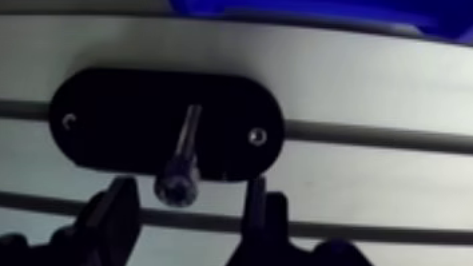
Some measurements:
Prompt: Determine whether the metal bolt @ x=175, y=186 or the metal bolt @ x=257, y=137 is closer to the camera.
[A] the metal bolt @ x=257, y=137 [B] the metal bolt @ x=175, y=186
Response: [B] the metal bolt @ x=175, y=186

